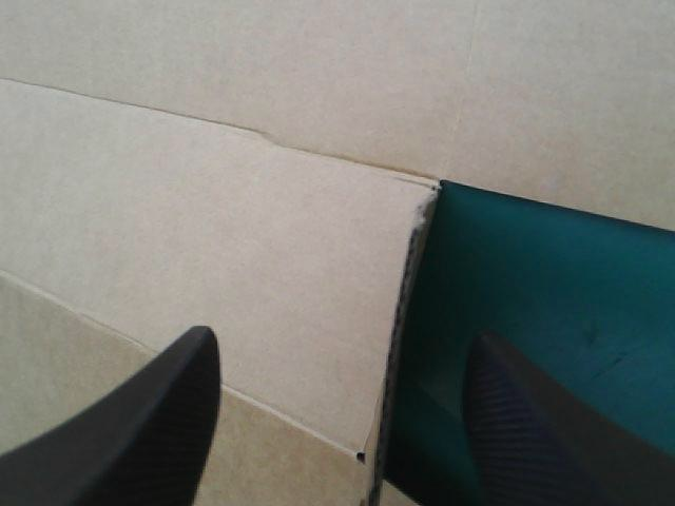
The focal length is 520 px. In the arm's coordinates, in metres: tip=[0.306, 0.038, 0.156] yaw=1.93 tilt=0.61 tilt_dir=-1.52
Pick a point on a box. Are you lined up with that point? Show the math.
Box: pixel (211, 200)
Where the gripper would land if lowered vertically: (459, 287)
Error right in the image ≈ -0.119 m
Error up in the image ≈ 0.020 m
Image right, in the arm's axes = (cos(yaw), sin(yaw)) = (cos(1.93), sin(1.93)) = (-0.352, 0.936)
Image up, in the arm's axes = (-sin(yaw), cos(yaw)) = (-0.936, -0.352)
Move = error right * image right + error up * image up = -0.119 * (-0.352, 0.936) + 0.020 * (-0.936, -0.352) = (0.023, -0.118) m
New position = tip + move = (0.306, 0.038) + (0.023, -0.118) = (0.329, -0.080) m
Length of the move = sqrt(0.023^2 + (-0.118)^2) = 0.120 m
Lined up (within 0.02 m)? 0.120 >= 0.02, so no
